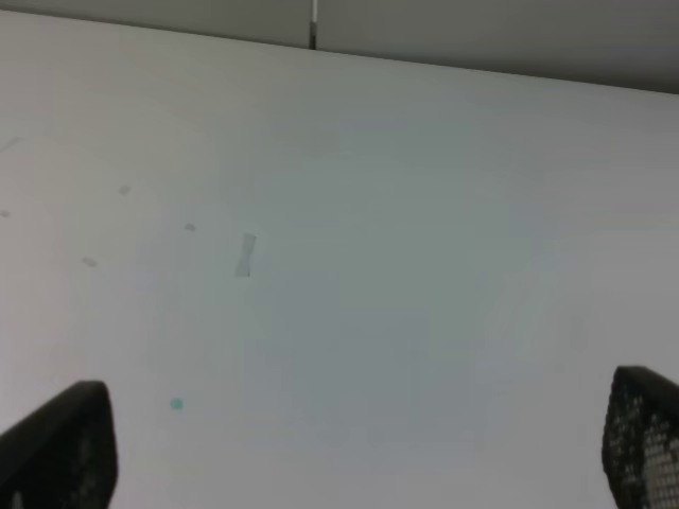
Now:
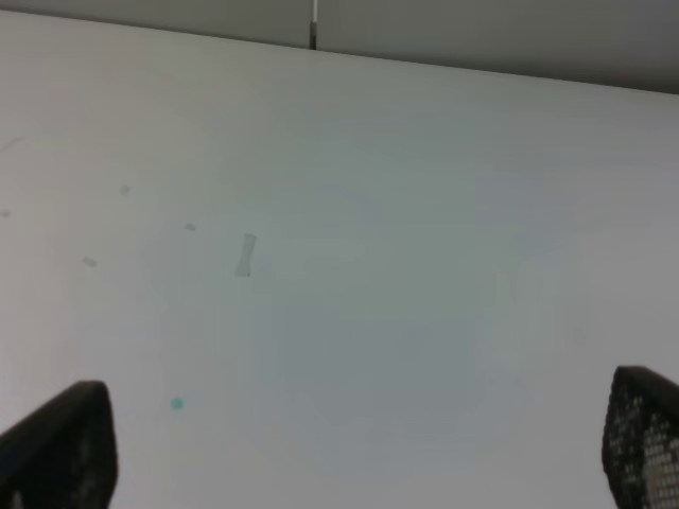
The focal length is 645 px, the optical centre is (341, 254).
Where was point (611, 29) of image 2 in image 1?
[612, 28]
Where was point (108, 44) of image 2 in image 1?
[108, 43]
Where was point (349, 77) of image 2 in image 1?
[349, 77]
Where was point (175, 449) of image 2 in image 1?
[174, 449]
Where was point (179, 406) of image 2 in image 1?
[179, 407]
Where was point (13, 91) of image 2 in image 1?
[12, 91]
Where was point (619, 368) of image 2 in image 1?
[618, 368]
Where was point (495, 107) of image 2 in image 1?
[496, 107]
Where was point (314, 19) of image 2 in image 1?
[314, 19]
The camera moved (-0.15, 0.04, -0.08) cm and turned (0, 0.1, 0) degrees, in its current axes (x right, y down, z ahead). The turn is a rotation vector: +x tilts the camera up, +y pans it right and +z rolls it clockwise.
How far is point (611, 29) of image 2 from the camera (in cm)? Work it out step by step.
Same point in image 1: (612, 28)
Lens distortion: small
Without the rotation = (612, 28) rotated by (0, -0.1, 0) degrees = (611, 28)
Disparity in y = 28 − 29 = -1 px, too small to triangulate
Depth by eye ≈ 62.9 cm
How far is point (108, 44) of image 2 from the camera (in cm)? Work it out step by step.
Same point in image 1: (108, 43)
Lens distortion: small
Without the rotation = (108, 43) rotated by (0, -0.1, 0) degrees = (107, 43)
Disparity in x = 107 − 108 = -1 px, too small to triangulate
Depth by eye ≈ 63.6 cm
